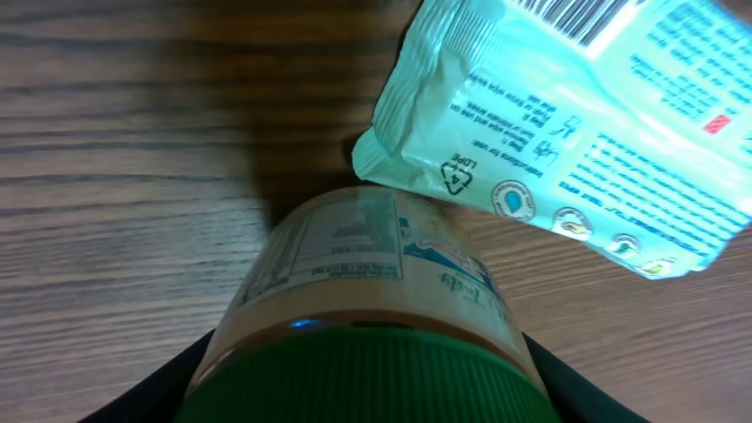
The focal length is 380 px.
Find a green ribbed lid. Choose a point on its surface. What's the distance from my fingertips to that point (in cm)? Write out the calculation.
Where the fingertips would meet: at (372, 349), depth ~ 9.5 cm
Green ribbed lid: at (358, 375), depth ~ 5.6 cm
Ahead = object depth - fingertip depth = 5.6 - 9.5 = -3.9 cm
Right of the fingertips ~ -0.2 cm
Down from the fingertips ~ -1.1 cm
Straight-line distance = sqrt(ahead**2 + right**2 + down**2) = sqrt((-3.9)**2 + (-0.2)**2 + (-1.1)**2) = 4.1 cm
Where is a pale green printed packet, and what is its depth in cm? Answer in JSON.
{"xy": [562, 115], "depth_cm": 9.4}
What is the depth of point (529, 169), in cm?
10.1
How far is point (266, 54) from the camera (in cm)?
9.2
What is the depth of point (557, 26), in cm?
8.2
